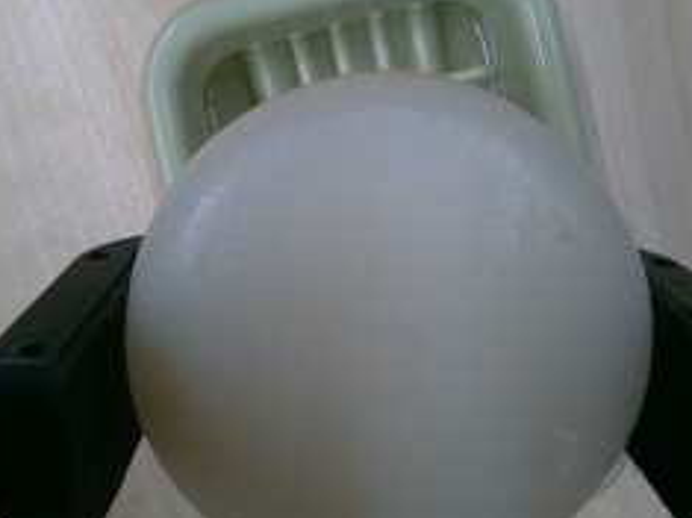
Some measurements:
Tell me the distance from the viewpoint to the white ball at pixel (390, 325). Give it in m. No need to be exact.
0.07 m.
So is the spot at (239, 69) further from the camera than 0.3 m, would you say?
No.
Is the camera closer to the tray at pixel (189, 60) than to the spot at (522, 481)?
No.
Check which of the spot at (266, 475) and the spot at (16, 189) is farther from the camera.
The spot at (16, 189).
